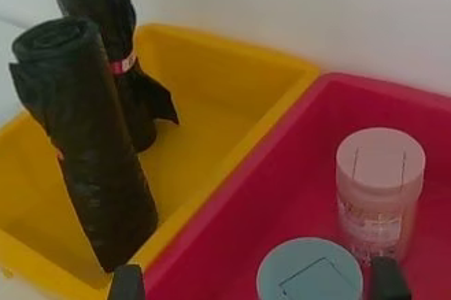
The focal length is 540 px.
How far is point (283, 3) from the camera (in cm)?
40.8
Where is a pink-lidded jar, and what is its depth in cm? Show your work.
Pixel: (380, 160)
Edges: (337, 196), (418, 196)
Span in the image = 418 − 337 = 81 px
Real span ≈ 4.5 cm
Depth = focal length × real span ÷ span in the image = 540 × 4.5 ÷ 81 = 30.0 cm
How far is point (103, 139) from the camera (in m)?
0.321
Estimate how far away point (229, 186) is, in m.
0.320
